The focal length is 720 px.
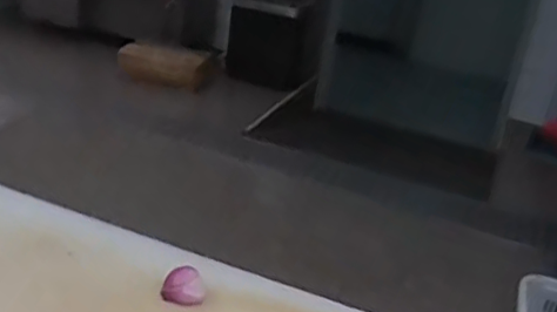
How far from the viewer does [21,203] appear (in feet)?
3.16

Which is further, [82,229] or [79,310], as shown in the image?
[82,229]

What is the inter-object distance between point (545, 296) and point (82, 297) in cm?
158.8

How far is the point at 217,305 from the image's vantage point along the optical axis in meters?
0.83

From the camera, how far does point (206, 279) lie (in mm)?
865

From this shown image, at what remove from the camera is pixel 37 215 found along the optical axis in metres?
0.94

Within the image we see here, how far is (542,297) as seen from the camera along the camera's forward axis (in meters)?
2.04

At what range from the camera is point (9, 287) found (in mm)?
794

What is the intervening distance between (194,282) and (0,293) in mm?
217

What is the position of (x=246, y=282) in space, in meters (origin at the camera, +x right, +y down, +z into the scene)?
(-0.040, 0.156, 0.890)

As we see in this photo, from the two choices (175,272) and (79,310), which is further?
(175,272)

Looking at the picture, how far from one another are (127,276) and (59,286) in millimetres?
79

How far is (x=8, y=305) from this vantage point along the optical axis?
76.5 centimetres

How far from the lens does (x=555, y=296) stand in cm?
202.1

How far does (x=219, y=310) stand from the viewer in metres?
0.82

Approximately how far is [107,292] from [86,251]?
0.09 meters

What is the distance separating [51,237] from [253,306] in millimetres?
273

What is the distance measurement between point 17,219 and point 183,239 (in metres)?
1.76

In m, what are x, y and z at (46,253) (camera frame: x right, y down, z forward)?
(-0.284, 0.120, 0.871)

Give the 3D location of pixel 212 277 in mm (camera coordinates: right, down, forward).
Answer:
(-82, 149, 881)

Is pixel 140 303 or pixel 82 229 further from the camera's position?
pixel 82 229
